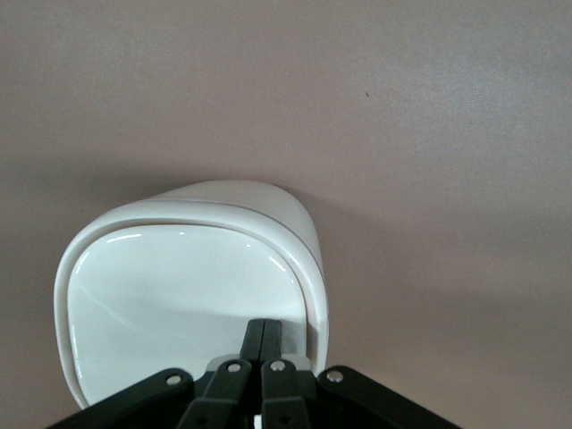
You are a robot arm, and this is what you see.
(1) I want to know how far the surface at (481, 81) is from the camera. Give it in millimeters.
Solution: About 243 millimeters from the camera.
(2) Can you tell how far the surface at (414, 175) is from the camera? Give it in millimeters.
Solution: Estimated at 261 millimeters.
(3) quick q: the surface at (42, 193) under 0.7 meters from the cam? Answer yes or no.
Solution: Yes.
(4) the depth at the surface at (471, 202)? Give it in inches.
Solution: Maybe 10.3 inches.
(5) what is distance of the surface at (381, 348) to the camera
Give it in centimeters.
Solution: Around 29.6 centimeters.
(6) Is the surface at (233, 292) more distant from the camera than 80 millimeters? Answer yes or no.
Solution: Yes.
